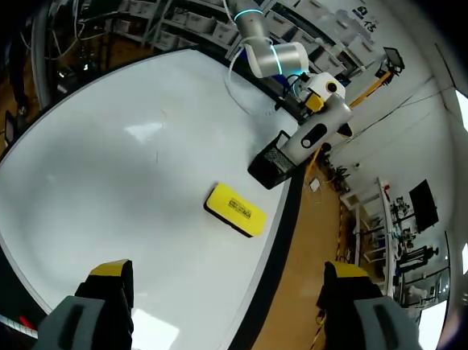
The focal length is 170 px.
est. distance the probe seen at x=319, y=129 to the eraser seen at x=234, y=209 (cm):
20
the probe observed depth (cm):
24
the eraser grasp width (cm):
5
